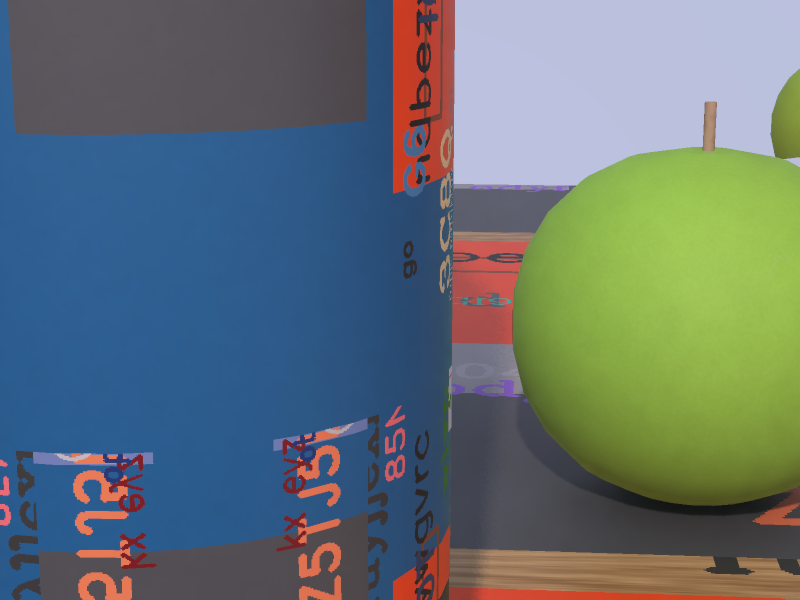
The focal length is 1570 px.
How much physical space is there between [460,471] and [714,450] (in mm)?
71

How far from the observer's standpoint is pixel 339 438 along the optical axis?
0.171 metres

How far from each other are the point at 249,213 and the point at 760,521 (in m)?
0.199

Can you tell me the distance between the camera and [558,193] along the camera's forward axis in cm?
72.8

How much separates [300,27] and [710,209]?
164 millimetres

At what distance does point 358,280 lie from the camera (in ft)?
0.555

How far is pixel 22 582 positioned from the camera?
0.546 ft

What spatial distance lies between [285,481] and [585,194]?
170mm

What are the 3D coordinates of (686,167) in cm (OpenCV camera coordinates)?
(5.8, -2.7, 31.8)

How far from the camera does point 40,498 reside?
164mm

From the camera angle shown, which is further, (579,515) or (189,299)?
(579,515)

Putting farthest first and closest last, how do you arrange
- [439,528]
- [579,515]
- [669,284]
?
[579,515]
[669,284]
[439,528]

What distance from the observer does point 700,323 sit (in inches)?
11.76

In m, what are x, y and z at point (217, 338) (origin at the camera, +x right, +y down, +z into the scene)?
(-0.019, 0.004, 0.161)

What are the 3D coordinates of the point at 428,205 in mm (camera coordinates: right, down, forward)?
(3, -11, 179)

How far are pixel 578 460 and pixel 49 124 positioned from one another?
0.200 m

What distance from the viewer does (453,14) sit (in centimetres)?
18.4

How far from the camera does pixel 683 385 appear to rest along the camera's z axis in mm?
301

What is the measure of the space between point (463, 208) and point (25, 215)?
538mm

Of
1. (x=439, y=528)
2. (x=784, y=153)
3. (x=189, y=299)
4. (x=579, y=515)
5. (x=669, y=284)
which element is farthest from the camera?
(x=784, y=153)

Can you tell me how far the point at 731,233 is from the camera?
0.303 meters

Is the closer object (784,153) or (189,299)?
(189,299)
